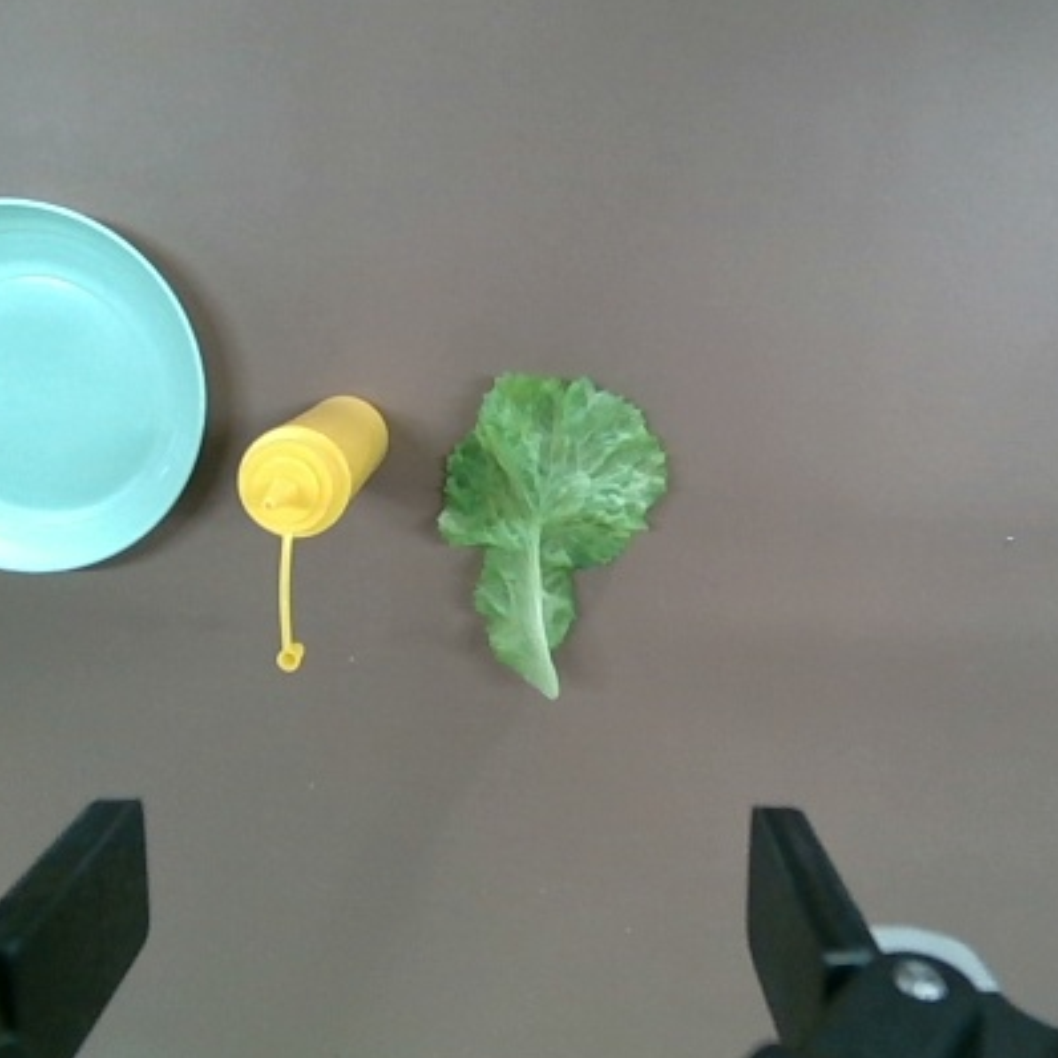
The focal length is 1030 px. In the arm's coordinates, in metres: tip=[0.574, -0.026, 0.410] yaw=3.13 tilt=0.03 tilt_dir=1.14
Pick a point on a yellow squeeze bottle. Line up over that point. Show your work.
Yellow squeeze bottle: at (309, 466)
Spot straight below the gripper: (507, 461)
Gap right in the image ≈ -0.078 m
Gap up in the image ≈ 0.018 m
Image right, in the arm's axes = (cos(yaw), sin(yaw)) = (cos(3.13), sin(3.13)) = (-1.000, 0.012)
Image up, in the arm's axes = (-sin(yaw), cos(yaw)) = (-0.012, -1.000)
Move = gap right × image right + gap up × image up = -0.078 × (-1.000, 0.012) + 0.018 × (-0.012, -1.000) = (0.078, -0.019) m
Target = tip + move = (0.574, -0.026) + (0.078, -0.019) = (0.652, -0.045) m
Distance to move = √(0.078² + (-0.019)²) = 0.080 m
Already lined up (within 0.02 m)? 0.080 ≥ 0.02, so no
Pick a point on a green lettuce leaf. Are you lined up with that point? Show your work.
Green lettuce leaf: at (556, 477)
Spot straight below the gripper: (507, 461)
Gap right in the image ≈ 0.027 m
Gap up in the image ≈ -0.010 m
Image right, in the arm's axes = (cos(yaw), sin(yaw)) = (cos(3.13), sin(3.13)) = (-1.000, 0.012)
Image up, in the arm's axes = (-sin(yaw), cos(yaw)) = (-0.012, -1.000)
Move = gap right × image right + gap up × image up = 0.027 × (-1.000, 0.012) + (-0.010) × (-0.012, -1.000) = (-0.027, 0.010) m
Target = tip + move = (0.574, -0.026) + (-0.027, 0.010) = (0.547, -0.016) m
Distance to move = √((-0.027)² + 0.010²) = 0.029 m
Lined up (within 0.02 m)? 0.029 ≥ 0.02, so no
